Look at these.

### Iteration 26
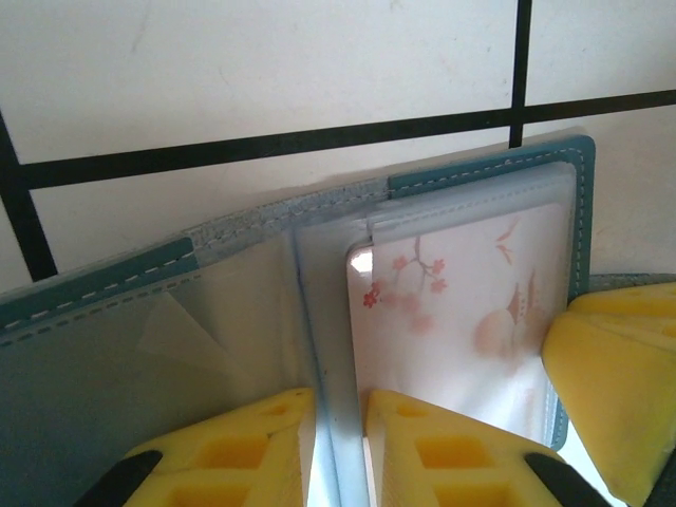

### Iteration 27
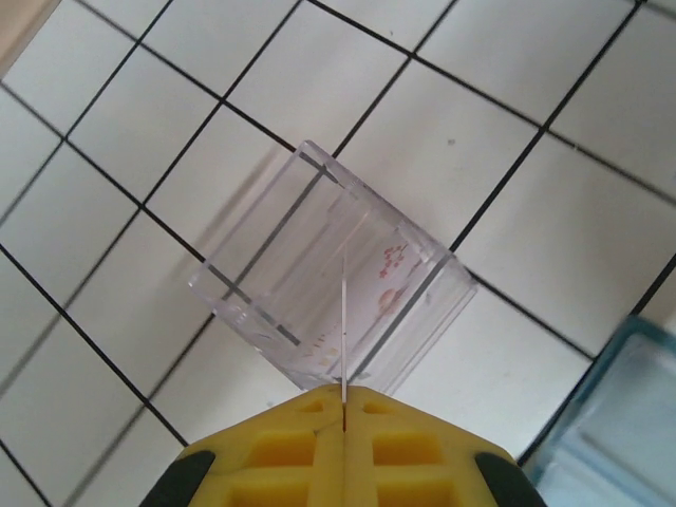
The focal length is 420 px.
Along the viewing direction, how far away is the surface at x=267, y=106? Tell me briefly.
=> Around 11.9 inches.
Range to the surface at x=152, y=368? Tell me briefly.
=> It's roughly 11.3 inches from the lens.
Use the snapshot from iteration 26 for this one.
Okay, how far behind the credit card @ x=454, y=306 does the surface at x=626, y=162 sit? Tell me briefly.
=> The surface at x=626, y=162 is farther by 0.8 inches.
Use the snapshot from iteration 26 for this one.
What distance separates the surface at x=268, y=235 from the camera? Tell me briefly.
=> The surface at x=268, y=235 sits about 3.1 inches away.
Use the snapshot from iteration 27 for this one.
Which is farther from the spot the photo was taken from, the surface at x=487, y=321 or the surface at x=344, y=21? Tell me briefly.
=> The surface at x=344, y=21 is further away.
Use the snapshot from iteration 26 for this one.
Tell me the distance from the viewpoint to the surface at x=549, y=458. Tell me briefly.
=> Its depth is about 2.4 inches.
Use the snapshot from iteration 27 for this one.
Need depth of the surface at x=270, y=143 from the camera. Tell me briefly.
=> It's roughly 11.7 inches from the lens.
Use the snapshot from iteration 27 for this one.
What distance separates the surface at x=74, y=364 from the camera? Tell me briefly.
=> The surface at x=74, y=364 sits about 11.9 inches away.
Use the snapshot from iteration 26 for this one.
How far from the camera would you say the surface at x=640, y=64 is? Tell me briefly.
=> 4.2 inches or so.
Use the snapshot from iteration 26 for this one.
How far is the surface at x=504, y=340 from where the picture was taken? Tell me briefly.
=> That's 4.1 inches.
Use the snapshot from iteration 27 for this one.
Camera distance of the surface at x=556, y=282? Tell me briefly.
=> 9.5 inches.
